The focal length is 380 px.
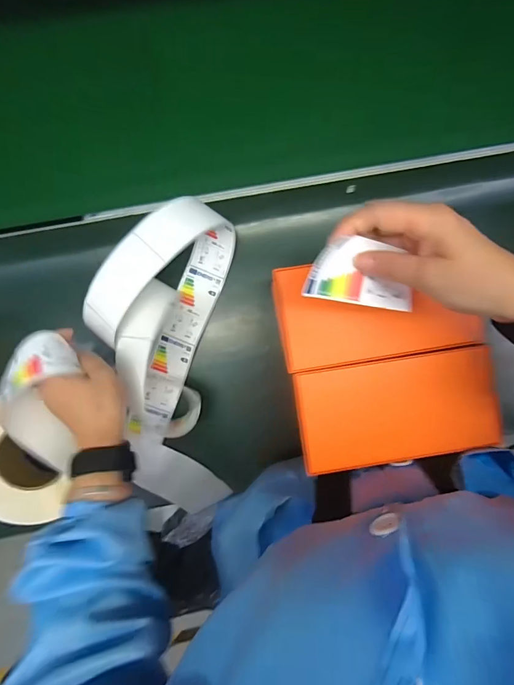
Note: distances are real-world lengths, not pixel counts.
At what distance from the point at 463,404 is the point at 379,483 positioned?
0.11 metres

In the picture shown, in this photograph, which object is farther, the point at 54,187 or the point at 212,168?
the point at 212,168

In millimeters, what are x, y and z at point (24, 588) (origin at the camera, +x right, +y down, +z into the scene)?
(-164, 175, 292)

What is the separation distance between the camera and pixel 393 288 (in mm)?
286

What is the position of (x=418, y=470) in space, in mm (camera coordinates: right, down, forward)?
(149, 115, 340)

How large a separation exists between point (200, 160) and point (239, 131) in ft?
0.41

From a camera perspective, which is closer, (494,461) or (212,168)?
(494,461)

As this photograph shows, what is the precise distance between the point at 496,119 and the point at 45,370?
949 millimetres

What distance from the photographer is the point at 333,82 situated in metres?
0.92

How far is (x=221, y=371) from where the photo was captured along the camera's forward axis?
53.8 centimetres

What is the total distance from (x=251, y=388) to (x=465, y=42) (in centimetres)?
87.6

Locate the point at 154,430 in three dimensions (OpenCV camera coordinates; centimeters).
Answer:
(-13.3, 11.4, 52.0)

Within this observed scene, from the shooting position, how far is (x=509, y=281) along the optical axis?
0.22m

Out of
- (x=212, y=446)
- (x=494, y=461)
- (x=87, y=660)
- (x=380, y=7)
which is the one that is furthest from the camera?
(x=380, y=7)

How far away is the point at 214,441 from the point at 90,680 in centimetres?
29.0

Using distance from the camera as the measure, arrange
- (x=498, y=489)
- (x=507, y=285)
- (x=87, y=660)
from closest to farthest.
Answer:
(x=507, y=285) < (x=87, y=660) < (x=498, y=489)

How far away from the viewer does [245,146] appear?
99.2 centimetres

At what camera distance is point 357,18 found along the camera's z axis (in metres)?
0.85

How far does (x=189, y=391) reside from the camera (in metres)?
0.52

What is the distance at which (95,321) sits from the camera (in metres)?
0.43

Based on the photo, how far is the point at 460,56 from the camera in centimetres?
77.6

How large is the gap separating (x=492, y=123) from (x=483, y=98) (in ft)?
0.20

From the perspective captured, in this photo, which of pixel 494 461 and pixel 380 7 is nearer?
pixel 494 461
